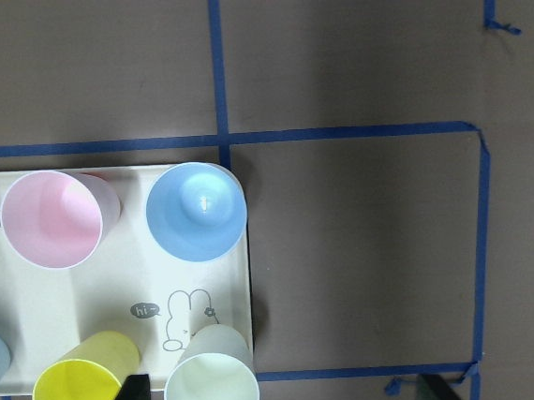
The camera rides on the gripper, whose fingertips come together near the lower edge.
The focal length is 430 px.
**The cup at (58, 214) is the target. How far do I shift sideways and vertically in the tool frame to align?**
Left: 18.8 centimetres, up: 4.2 centimetres.

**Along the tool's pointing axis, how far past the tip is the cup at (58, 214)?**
23.2 centimetres.

